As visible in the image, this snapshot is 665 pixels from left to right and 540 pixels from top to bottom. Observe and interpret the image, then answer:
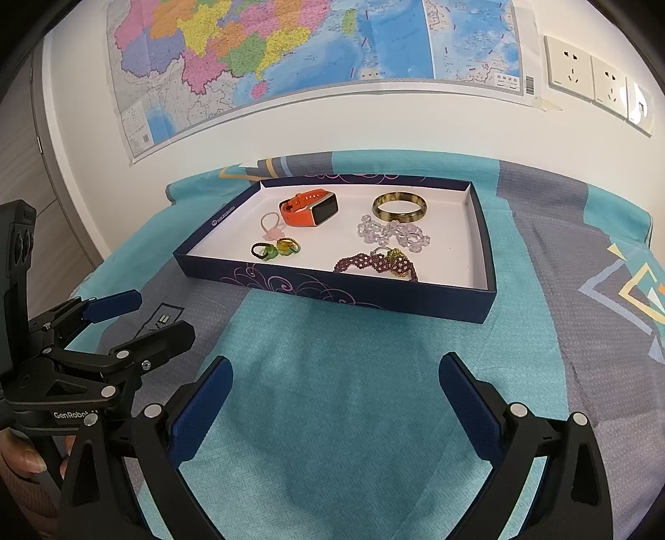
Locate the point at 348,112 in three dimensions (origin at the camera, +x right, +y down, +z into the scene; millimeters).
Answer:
(21, -262, 317)

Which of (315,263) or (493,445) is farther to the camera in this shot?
(315,263)

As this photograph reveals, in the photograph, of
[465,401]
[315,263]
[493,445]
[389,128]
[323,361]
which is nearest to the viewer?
[493,445]

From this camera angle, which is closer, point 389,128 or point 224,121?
point 389,128

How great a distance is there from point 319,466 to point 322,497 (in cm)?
1.8

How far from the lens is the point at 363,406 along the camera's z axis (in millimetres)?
130

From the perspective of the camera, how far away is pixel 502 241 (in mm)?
213

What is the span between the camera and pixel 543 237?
0.205 m

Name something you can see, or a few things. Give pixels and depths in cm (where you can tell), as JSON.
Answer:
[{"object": "orange watch", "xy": [308, 210], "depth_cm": 25.8}, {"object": "brown-green bangle", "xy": [400, 207]}, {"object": "purple bead bracelet", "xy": [376, 264]}, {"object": "pink ring", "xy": [272, 227]}, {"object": "dark blue shallow box", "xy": [399, 297], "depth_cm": 16.3}, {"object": "clear bead bracelet", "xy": [393, 233]}]

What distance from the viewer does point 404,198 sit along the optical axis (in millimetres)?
290

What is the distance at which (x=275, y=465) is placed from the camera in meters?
0.110

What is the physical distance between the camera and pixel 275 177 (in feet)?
1.333

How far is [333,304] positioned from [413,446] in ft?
0.379

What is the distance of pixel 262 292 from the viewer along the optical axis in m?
0.213

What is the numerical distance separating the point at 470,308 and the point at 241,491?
0.577ft

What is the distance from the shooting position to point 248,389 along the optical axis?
0.148 m

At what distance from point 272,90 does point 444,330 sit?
1.388ft

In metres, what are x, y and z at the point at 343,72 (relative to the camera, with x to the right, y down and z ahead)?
(0.013, -0.312, 0.272)
